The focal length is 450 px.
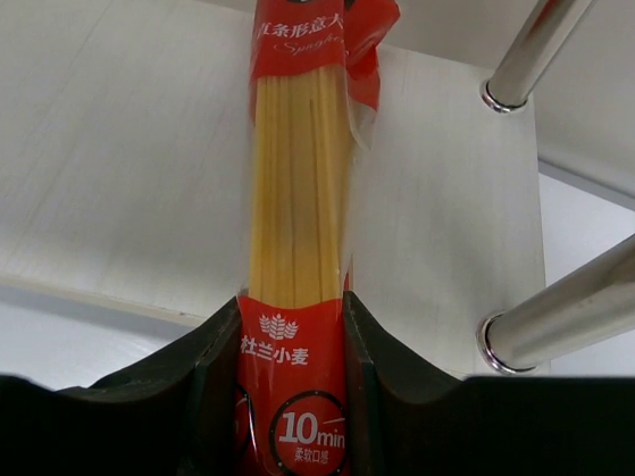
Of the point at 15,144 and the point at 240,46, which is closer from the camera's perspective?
the point at 15,144

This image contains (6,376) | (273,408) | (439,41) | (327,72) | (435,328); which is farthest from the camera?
(439,41)

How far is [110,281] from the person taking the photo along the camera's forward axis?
19.1 cm

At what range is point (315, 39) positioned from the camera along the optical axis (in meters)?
0.171

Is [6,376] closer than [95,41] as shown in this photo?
Yes

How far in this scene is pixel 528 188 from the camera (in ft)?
0.795

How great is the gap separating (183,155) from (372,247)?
106 mm

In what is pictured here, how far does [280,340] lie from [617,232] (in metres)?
0.312

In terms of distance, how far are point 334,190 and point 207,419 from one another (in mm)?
78

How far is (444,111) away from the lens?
26.4 centimetres

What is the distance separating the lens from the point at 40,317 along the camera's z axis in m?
0.244

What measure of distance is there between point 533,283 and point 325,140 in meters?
0.134

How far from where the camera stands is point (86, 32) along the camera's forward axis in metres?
0.262

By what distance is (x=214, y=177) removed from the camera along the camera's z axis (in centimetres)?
22.3

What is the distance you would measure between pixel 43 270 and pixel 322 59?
0.478 feet

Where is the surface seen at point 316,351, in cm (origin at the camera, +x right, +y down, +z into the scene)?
(0.0, 2.9, 11.5)

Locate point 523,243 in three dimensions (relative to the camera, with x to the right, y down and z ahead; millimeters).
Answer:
(104, 3, 225)

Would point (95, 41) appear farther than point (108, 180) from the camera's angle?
Yes

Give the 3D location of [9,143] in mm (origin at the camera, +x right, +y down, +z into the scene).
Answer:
(-152, -47, 218)

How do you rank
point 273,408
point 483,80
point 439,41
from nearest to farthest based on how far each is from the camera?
point 273,408 < point 483,80 < point 439,41

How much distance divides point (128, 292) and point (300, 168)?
3.95 inches

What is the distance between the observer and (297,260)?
5.02 inches

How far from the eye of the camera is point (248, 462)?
10.5cm
